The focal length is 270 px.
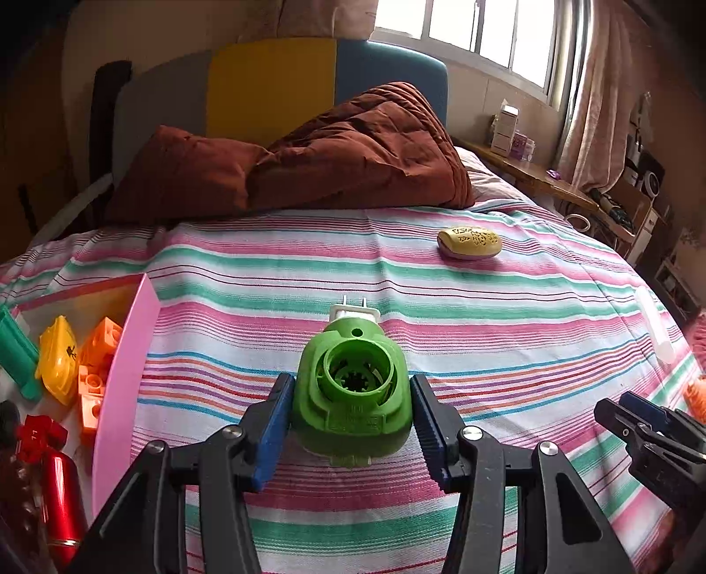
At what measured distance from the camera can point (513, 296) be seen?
0.21 meters

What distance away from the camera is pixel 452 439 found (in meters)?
0.07

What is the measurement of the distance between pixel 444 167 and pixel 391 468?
1.147 ft

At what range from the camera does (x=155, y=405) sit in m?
0.11

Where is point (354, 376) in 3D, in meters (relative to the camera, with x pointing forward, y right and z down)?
(0.107, 0.002, 0.027)

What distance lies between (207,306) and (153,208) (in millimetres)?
172

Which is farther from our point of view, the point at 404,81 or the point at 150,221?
the point at 404,81

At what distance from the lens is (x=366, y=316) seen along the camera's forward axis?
0.460ft

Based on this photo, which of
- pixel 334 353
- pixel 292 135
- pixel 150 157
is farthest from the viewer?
pixel 292 135

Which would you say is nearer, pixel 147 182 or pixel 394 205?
pixel 147 182

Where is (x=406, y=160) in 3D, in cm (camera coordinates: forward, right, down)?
(31.0, 7.2, -19.3)

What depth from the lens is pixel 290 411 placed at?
101 millimetres

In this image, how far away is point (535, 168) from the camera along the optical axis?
32.50 inches

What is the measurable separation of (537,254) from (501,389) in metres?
0.23

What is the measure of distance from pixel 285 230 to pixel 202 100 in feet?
2.30

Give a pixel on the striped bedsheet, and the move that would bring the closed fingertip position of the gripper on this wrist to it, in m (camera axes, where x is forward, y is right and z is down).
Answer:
(486, 318), offset (0.060, 0.105, -0.028)

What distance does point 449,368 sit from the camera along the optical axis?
0.506 feet

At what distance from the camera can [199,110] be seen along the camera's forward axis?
53.6 cm
